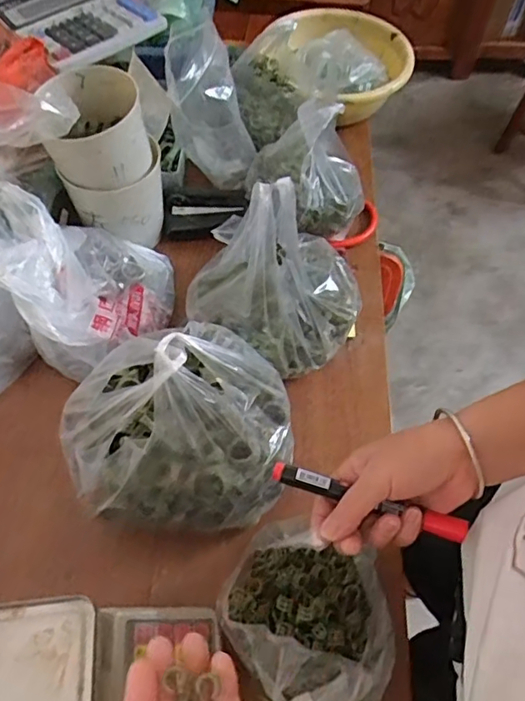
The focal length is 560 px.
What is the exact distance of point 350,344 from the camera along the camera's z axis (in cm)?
65.2

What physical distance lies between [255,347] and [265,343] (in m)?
0.011

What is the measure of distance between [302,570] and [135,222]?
43.1cm

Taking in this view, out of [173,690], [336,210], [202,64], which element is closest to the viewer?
[173,690]

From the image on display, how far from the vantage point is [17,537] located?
51.8cm

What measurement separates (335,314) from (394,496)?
10.04 inches

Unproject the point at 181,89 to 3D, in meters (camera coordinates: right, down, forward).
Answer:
(-0.088, -0.282, 0.604)

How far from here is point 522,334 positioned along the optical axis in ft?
4.837

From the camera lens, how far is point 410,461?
384 millimetres

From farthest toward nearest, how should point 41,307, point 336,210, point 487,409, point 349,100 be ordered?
point 349,100, point 336,210, point 41,307, point 487,409

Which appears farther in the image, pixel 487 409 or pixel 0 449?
pixel 0 449

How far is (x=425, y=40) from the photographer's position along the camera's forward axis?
6.417 ft

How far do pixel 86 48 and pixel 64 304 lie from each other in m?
0.326

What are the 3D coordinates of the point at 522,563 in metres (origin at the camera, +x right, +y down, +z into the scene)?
(0.147, 0.121, 0.316)

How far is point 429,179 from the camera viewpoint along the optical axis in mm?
1821

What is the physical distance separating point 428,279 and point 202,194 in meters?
1.009

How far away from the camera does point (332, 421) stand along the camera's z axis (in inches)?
23.51

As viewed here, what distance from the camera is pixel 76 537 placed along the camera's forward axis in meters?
0.525

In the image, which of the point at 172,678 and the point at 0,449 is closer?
the point at 172,678

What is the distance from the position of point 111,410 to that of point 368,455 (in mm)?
206

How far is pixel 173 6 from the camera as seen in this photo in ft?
2.578

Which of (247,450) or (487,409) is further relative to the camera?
(247,450)

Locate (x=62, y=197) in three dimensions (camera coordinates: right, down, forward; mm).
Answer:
(-244, -186, 680)
